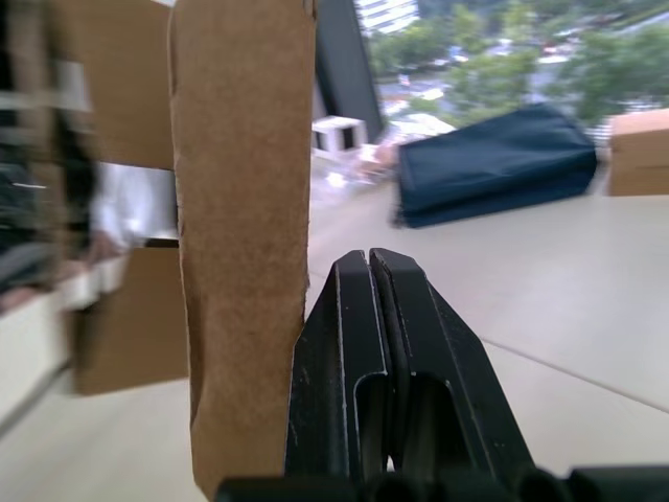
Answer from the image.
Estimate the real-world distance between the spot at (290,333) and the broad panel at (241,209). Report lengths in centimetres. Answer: Looks like 2.7 centimetres.
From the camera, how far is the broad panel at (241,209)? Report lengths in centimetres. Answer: Depth: 8.1 centimetres.
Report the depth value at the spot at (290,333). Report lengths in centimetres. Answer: Estimated at 8.3 centimetres.
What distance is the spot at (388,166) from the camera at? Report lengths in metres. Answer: Estimated at 0.627 metres.
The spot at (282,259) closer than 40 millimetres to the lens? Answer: no
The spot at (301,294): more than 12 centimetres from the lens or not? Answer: no
